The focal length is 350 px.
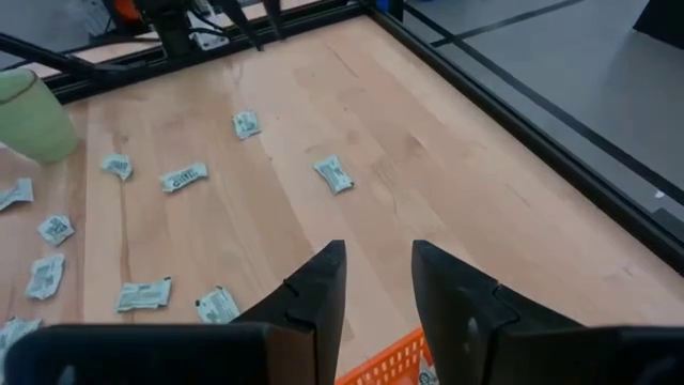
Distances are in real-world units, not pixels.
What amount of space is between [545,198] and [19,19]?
3728 mm

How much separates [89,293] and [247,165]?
0.22 meters

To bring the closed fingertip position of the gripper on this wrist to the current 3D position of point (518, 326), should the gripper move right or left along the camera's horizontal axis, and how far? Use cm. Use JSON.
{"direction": "right", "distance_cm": 1.9}

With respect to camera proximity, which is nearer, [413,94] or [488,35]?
[413,94]

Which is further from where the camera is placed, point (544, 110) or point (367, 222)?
point (544, 110)

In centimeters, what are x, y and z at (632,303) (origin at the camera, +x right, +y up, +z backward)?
(26.1, -9.9, -30.9)

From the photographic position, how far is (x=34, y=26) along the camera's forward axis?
2.53 m

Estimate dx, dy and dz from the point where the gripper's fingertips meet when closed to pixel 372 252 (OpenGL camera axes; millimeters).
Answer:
(20, -43, -252)

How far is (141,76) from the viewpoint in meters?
0.60

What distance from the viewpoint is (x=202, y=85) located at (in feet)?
1.90

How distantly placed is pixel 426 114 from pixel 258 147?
24.1 centimetres

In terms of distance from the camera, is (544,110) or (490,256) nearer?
(490,256)

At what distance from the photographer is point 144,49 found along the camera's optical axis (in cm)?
65.5

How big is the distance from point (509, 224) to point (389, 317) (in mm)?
166

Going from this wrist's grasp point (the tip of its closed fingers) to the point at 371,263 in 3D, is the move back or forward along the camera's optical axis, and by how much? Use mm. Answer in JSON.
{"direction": "forward", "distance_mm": 245}

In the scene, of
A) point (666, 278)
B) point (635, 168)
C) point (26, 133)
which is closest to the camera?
point (666, 278)

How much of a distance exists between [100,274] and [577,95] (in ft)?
6.85

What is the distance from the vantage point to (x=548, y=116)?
1.67m

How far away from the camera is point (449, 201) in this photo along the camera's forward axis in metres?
0.39

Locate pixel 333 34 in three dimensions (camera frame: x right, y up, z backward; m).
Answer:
(-0.018, 0.301, -0.653)

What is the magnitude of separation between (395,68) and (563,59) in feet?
6.21

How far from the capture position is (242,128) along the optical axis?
1.631 feet

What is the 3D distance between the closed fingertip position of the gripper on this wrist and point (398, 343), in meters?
0.17

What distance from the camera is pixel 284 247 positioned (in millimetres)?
373

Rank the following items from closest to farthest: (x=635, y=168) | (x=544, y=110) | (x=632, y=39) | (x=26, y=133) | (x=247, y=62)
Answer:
1. (x=26, y=133)
2. (x=247, y=62)
3. (x=635, y=168)
4. (x=544, y=110)
5. (x=632, y=39)

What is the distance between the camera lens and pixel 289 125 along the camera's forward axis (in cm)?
49.8

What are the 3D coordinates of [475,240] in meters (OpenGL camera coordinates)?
(0.138, -0.049, -0.361)
